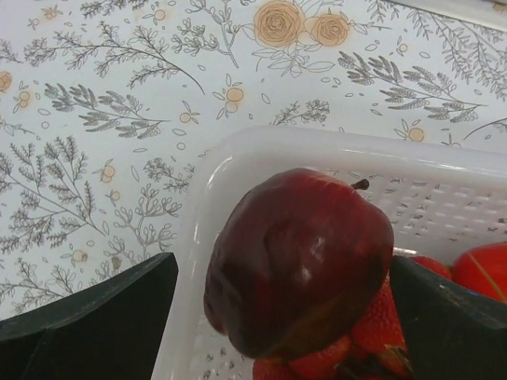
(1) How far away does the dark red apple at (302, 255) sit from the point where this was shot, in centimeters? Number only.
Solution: 13.8
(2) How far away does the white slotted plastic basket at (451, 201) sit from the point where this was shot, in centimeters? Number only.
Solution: 18.0
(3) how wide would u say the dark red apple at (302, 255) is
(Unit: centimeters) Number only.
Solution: 7.3
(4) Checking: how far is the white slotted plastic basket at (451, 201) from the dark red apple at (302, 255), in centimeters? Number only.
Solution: 8.9
